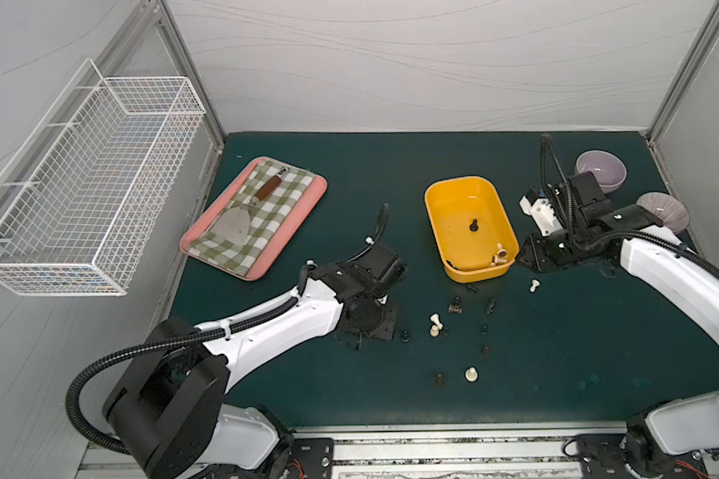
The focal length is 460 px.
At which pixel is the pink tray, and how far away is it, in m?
(314, 192), 1.109 m
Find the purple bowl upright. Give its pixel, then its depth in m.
(608, 172), 1.120 m
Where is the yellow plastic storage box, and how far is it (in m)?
(476, 237), 1.042 m
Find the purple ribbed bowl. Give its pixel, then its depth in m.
(671, 213), 1.045 m
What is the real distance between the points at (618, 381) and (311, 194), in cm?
75.2
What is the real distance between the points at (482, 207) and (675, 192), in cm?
51.7
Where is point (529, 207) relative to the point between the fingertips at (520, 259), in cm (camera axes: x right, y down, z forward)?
0.5, -10.0, -4.7
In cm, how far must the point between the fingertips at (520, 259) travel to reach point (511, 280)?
12.0
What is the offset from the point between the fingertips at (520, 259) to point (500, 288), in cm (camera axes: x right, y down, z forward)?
-2.1, 7.6, 9.7
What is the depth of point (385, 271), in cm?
69.0
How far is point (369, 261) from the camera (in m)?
0.698
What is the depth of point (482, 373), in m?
0.844
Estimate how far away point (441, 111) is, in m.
1.228
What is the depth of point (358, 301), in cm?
61.6
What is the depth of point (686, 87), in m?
1.123
